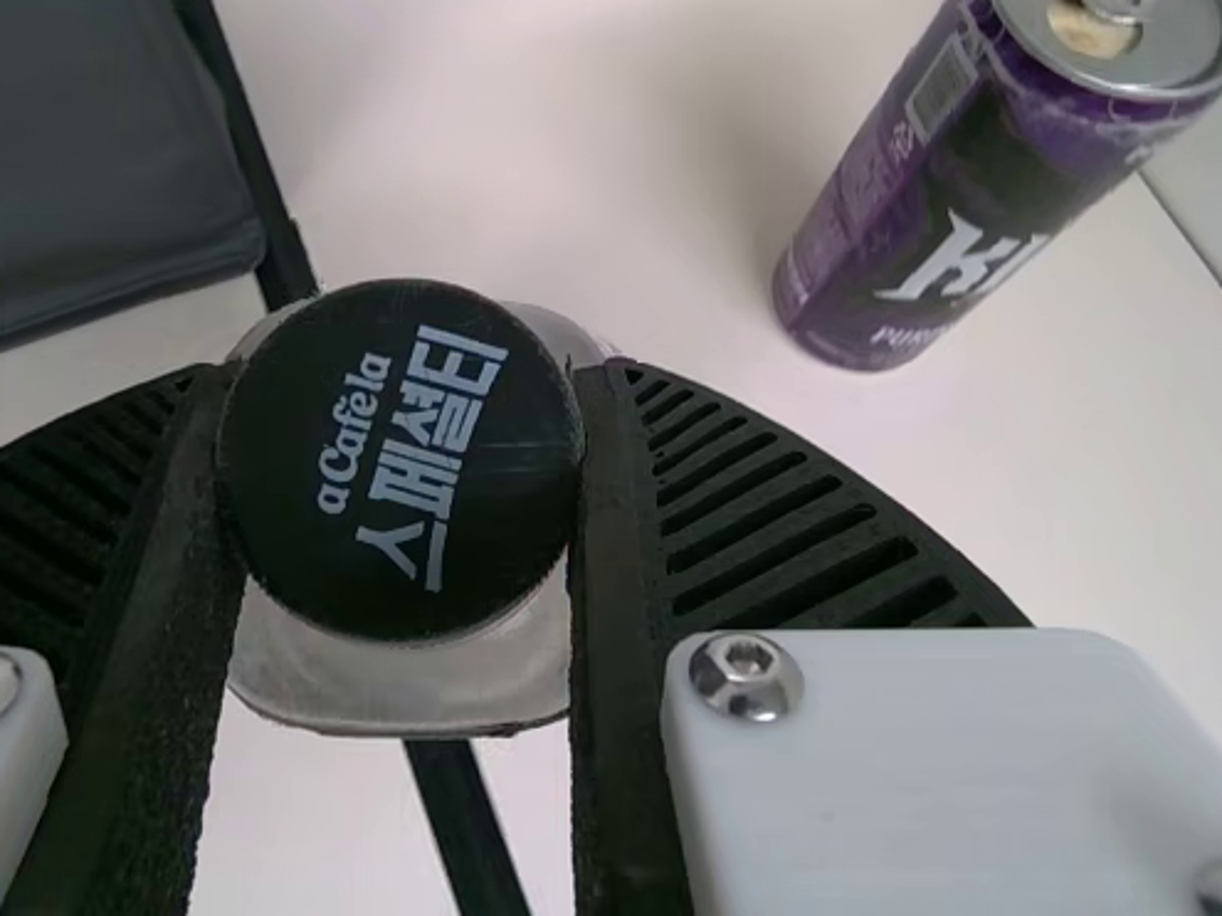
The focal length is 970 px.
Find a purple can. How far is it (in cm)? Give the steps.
Pixel: (973, 166)
Edge pixels: (914, 48), (1080, 214)
Size in the image = √((1080 - 914)² + (214 - 48)²) = 235 px
Real size ≈ 5.4 cm
Distance from the camera = focal length · real size / size in the image = 970 · 5.4 / 235 = 22.3 cm
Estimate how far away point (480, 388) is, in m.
0.097
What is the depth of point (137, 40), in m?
0.236
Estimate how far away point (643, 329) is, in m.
0.332
